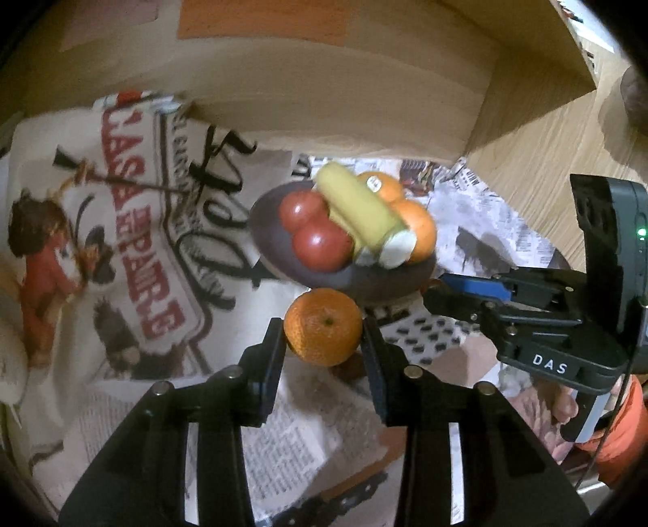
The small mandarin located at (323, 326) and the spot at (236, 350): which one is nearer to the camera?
Between the small mandarin located at (323, 326) and the spot at (236, 350), the one closer to the camera is the small mandarin located at (323, 326).

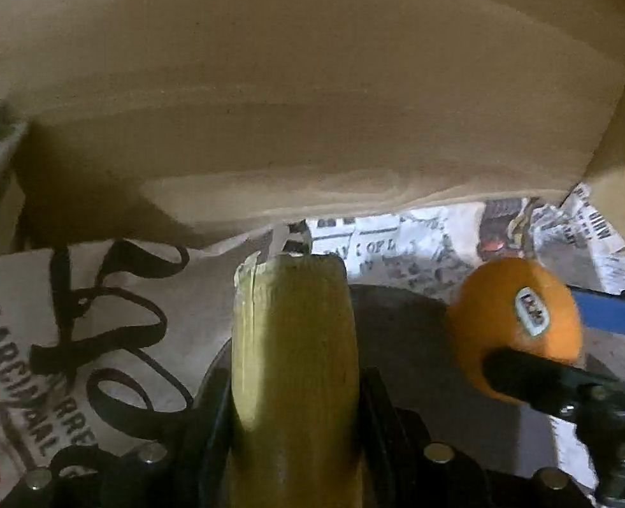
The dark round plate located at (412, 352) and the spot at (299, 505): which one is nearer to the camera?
Between the dark round plate located at (412, 352) and the spot at (299, 505), the one closer to the camera is the spot at (299, 505).

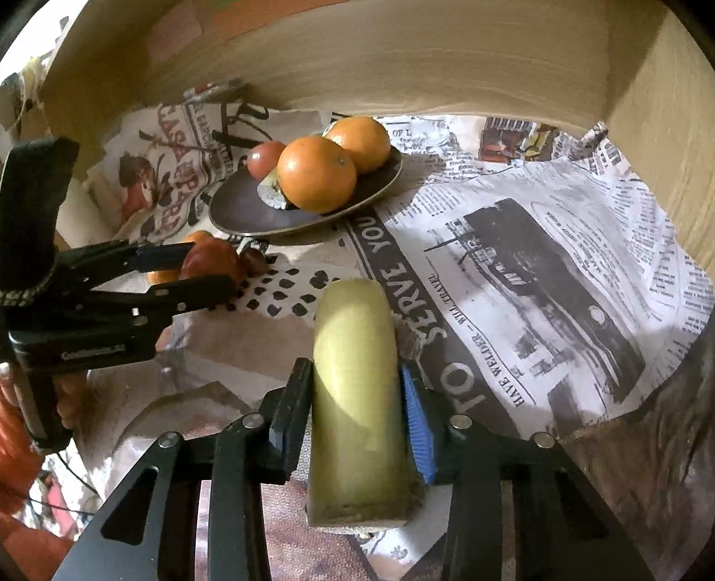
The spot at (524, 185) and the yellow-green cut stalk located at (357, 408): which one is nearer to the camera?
Between the spot at (524, 185) and the yellow-green cut stalk located at (357, 408), the one closer to the camera is the yellow-green cut stalk located at (357, 408).

